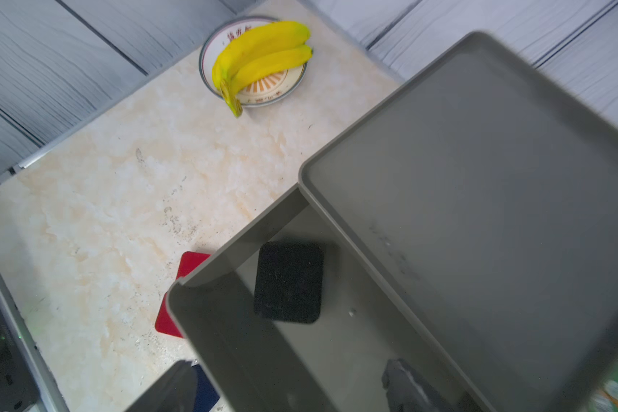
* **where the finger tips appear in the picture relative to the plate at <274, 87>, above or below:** below
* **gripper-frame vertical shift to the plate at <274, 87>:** up: 97 millimetres
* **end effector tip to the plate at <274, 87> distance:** 437 millimetres
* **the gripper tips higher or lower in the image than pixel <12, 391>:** higher
